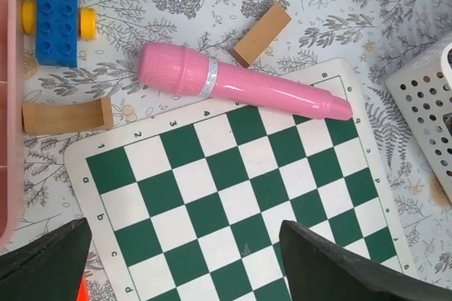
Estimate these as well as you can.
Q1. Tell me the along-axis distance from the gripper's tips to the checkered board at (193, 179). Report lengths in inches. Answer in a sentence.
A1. Ignoring sideways offset, the checkered board at (193, 179) is ahead of the fingertips along the tool axis by 6.0 inches.

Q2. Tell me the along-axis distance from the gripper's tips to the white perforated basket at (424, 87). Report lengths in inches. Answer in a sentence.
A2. Ignoring sideways offset, the white perforated basket at (424, 87) is ahead of the fingertips along the tool axis by 9.3 inches.

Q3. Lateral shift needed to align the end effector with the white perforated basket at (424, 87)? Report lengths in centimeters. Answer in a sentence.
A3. The horizontal offset in the image from the tool tip to the white perforated basket at (424, 87) is 25.4 centimeters right.

